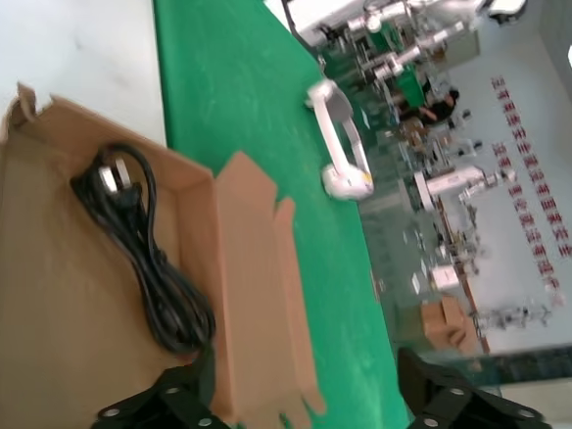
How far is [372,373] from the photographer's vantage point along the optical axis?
0.70 m

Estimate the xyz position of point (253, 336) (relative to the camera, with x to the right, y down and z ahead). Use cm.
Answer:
(-3.6, 13.2, 41.5)

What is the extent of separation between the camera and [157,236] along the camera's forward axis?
0.38 meters

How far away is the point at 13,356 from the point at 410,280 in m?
4.47

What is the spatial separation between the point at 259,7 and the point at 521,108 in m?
7.09

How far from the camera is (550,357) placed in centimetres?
579.6

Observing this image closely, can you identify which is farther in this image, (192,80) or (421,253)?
(421,253)

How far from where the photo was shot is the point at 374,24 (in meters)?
2.30

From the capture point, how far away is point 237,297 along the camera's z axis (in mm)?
408

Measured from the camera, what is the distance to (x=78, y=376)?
0.27 m

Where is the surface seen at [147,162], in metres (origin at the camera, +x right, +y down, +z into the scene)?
(-0.117, -0.044, 0.325)

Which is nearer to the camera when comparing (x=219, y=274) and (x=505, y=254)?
(x=219, y=274)

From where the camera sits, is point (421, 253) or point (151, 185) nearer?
point (151, 185)

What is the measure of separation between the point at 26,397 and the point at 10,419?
14 millimetres

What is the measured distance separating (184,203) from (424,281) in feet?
16.13

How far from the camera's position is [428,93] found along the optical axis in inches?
267.48

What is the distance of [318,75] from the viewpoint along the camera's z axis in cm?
99.0

